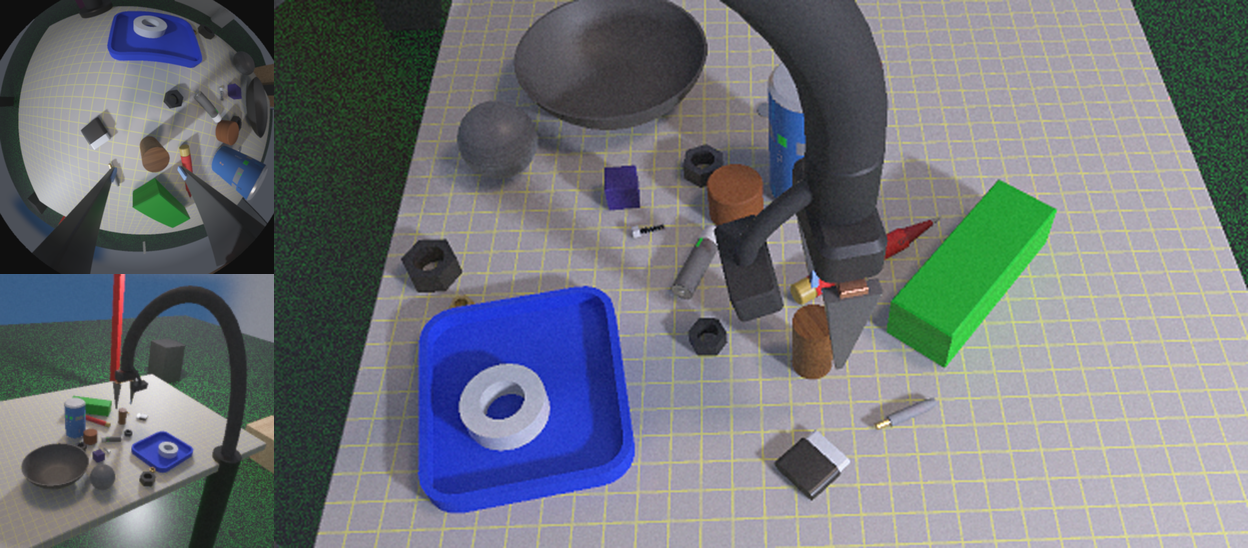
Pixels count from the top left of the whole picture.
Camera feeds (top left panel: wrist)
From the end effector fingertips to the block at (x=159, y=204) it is 3.5 in.
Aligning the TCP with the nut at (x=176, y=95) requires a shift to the right.
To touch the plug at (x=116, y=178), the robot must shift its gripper 1.9 in left, 2.2 in down and 2.1 in forward.
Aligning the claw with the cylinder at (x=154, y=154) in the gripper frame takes 0.2 in right and 0.5 in up.
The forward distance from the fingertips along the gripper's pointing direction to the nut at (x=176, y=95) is 2.3 in.
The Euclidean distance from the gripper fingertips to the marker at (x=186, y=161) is 3.4 in.
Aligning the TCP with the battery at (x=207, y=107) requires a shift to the right.
